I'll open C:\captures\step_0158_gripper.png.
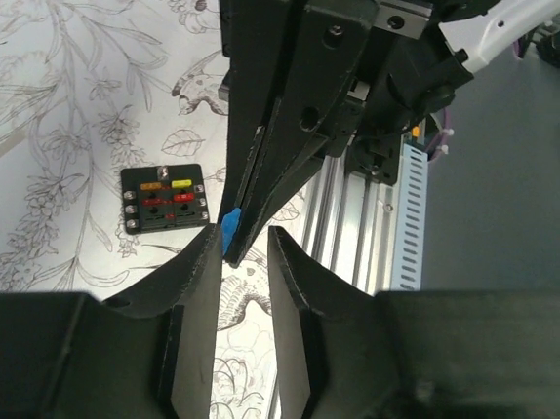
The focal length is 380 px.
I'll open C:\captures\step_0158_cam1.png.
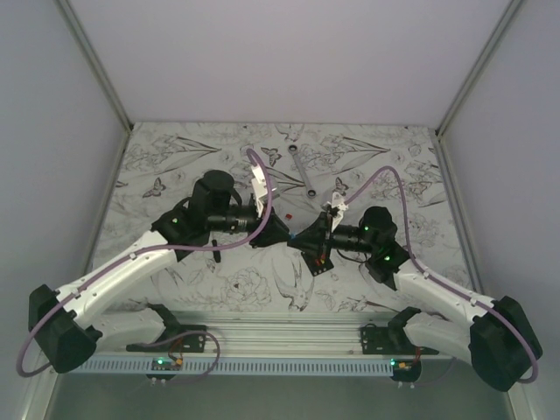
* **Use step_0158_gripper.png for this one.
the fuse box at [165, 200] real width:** 8.4 cm
